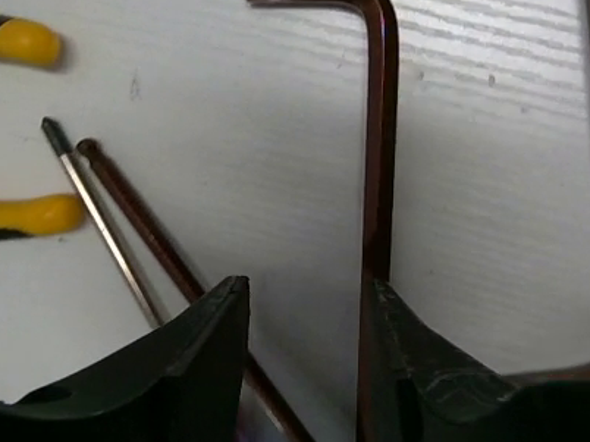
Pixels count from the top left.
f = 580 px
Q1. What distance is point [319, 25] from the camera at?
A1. 15.3 centimetres or so.

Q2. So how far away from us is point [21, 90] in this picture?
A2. I'd say 17.2 centimetres.

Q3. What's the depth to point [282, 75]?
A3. I'd say 15.8 centimetres.

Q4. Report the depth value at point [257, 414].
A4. 18.0 centimetres.

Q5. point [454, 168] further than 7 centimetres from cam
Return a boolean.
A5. True

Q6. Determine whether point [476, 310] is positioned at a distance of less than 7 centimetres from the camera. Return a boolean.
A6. False

